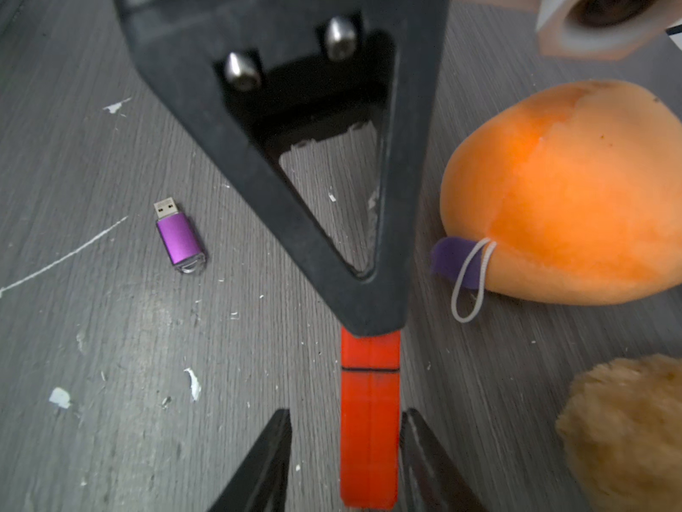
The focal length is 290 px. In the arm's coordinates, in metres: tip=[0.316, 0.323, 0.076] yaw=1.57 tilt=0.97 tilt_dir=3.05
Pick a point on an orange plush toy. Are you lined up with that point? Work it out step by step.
Orange plush toy: pixel (575, 185)
Going straight down, the gripper lands at: (353, 421)
Gap right in the picture ≈ 0.085 m
Gap up in the picture ≈ 0.078 m
Picture right, in the arm's axes = (cos(yaw), sin(yaw)) = (cos(1.57), sin(1.57)) = (0.001, 1.000)
Picture up, in the arm's axes = (-sin(yaw), cos(yaw)) = (-1.000, 0.001)
Move = gap right × picture right + gap up × picture up = 0.085 × (0.001, 1.000) + 0.078 × (-1.000, 0.001) = (-0.078, 0.085) m
New position = tip + move = (0.316, 0.323) + (-0.078, 0.085) = (0.238, 0.408) m
Distance to move = √((-0.078)² + 0.085²) = 0.115 m
Lined up (within 0.02 m)? 0.115 ≥ 0.02, so no
